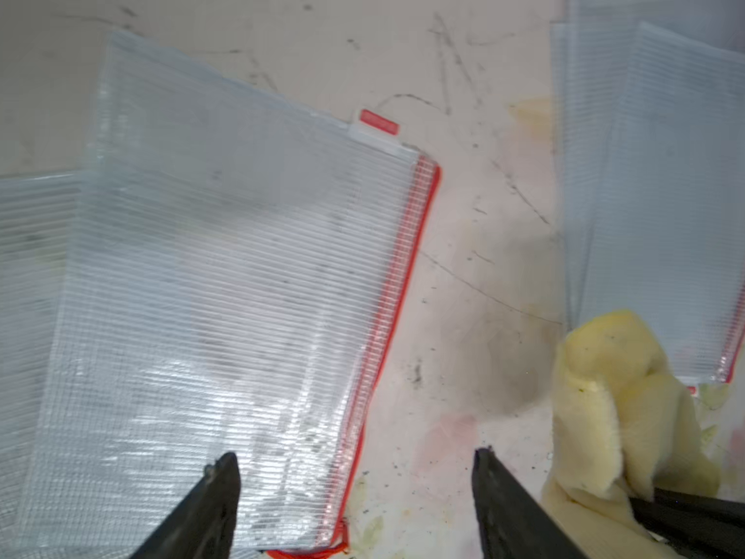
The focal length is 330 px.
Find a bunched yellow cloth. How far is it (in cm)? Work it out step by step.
Pixel: (614, 406)
Edge pixels: (552, 440), (707, 456)
Apparent size = √((707 - 552)² + (456 - 440)²) = 156 px
Actual size ≈ 7.5 cm
Depth = focal length · actual size / apparent size = 330 · 7.5 / 156 = 15.9 cm
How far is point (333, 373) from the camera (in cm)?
20.5
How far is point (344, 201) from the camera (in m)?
0.189
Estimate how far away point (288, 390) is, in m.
0.199
